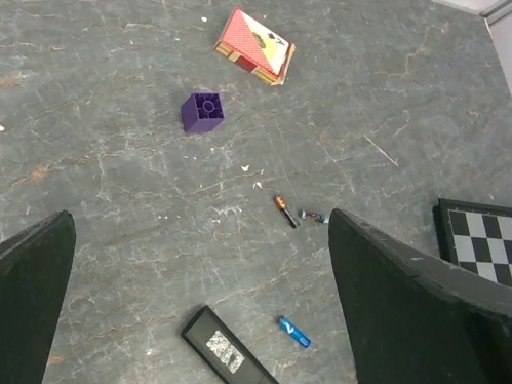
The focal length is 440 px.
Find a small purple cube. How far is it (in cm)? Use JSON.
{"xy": [202, 114], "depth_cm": 48.2}
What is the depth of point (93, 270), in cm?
41.8
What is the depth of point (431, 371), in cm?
8.1
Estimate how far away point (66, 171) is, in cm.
43.6
